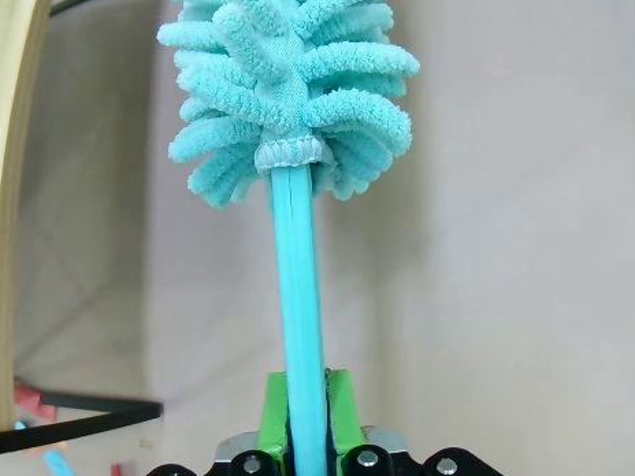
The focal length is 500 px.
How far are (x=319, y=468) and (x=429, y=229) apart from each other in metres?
0.23

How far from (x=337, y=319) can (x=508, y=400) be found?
0.12 meters

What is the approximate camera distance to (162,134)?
1.250 feet

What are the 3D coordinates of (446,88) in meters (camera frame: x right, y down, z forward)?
(0.093, -0.106, 0.335)

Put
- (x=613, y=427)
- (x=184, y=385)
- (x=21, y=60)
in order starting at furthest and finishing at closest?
(x=184, y=385) → (x=613, y=427) → (x=21, y=60)

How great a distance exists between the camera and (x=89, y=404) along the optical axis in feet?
1.16

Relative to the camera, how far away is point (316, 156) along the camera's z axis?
11.1 centimetres

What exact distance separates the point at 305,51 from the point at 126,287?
0.30 metres

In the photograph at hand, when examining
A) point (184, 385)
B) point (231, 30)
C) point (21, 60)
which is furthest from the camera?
point (184, 385)

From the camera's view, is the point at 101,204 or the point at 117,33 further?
the point at 117,33

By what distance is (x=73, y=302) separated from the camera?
374 mm

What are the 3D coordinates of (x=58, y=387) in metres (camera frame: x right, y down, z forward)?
(-0.216, 0.125, 0.364)

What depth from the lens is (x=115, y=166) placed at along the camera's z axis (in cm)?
38.7

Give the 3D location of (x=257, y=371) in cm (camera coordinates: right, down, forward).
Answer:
(-4.0, 9.1, 32.7)

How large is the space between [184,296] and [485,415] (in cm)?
22.4

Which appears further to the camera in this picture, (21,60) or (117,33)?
(117,33)

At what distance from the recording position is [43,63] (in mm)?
437

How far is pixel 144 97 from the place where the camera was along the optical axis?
39.4 cm

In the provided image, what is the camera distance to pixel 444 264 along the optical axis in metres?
0.31

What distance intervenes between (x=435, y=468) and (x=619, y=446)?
25.5cm

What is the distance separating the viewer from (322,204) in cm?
34.0

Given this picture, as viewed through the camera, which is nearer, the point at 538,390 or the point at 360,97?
the point at 360,97

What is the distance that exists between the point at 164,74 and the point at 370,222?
0.713 ft
